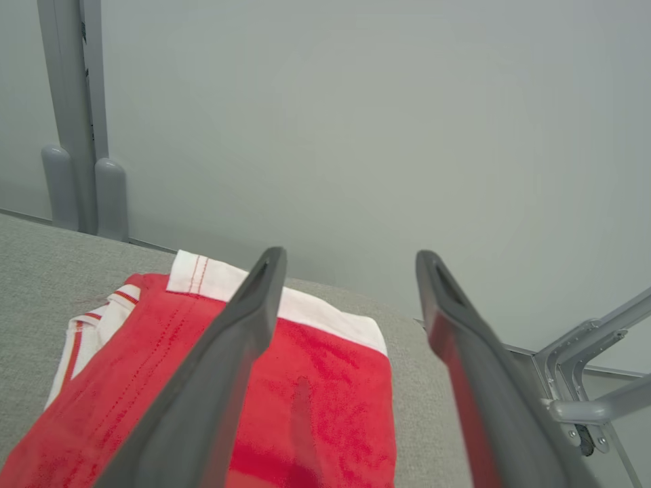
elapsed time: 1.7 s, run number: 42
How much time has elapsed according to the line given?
The elapsed time is 1.7 s.
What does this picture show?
It shows a gripper held open above a red cloth item with white trim on a grey surface, with pale panels behind.
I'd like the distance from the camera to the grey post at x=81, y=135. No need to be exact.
19in
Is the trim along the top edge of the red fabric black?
No, it's white.
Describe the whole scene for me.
Two dark grey gripper fingers reach over a red and white piece of fabric lying on a grey textured surface. Behind it are plain pale panels with a grey upright at the left. A metal bracket or hinge with grey bars is at the right.
